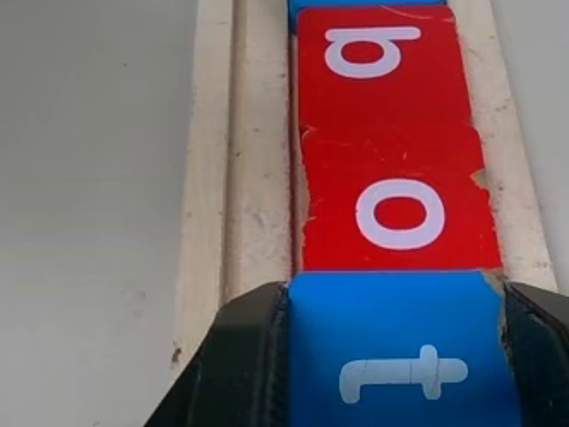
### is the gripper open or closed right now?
closed around a blue piece

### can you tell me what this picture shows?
a gripper's dark jaws are around a blue piece with a white letter t, next to red pieces with white letters lined up between pale wooden rails.

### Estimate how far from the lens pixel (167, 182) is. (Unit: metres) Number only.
0.124

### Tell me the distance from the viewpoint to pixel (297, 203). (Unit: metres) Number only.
0.118

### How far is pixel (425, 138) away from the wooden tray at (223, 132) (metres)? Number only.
0.039

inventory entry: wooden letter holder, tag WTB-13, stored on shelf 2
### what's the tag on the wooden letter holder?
it's WTB-13

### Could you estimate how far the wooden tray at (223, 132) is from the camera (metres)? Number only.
0.128

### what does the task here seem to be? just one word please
spelling

